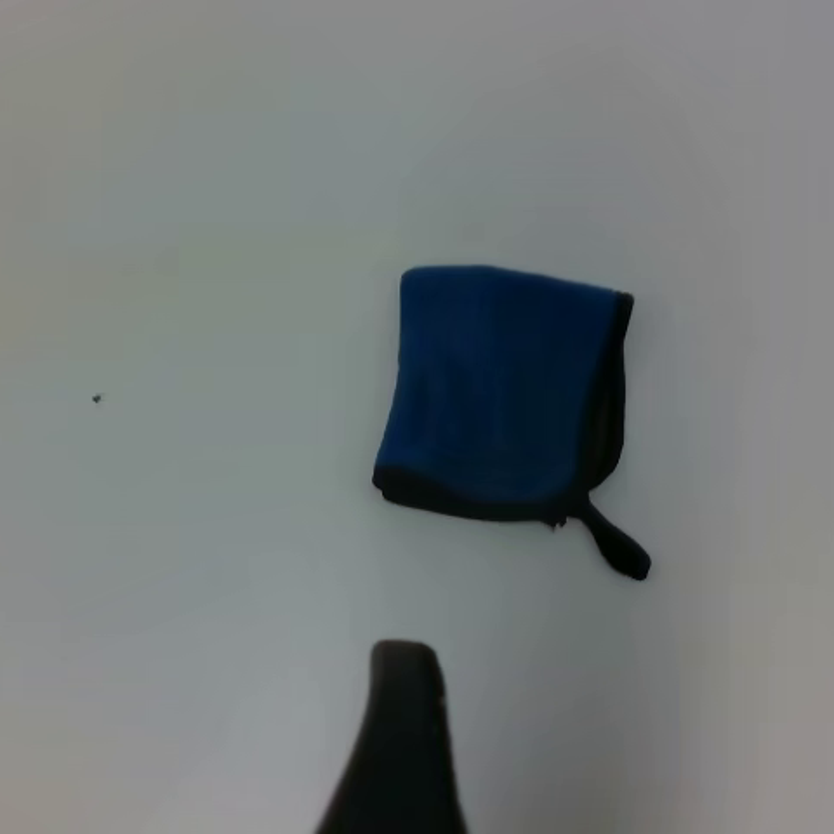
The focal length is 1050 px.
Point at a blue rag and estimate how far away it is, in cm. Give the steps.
Location: (504, 426)
Opposite edges: (511, 520), (547, 276)
Size in pixels = sqrt((547 - 511)^2 + (520 - 276)^2) = 247 px
Actual size ≈ 12.1 cm
Distance from the camera = focal length * actual size / size in pixels = 1050 * 12.1 / 247 = 51.4 cm
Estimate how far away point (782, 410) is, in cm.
49.3
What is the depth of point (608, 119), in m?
0.550
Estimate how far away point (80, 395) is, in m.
0.520
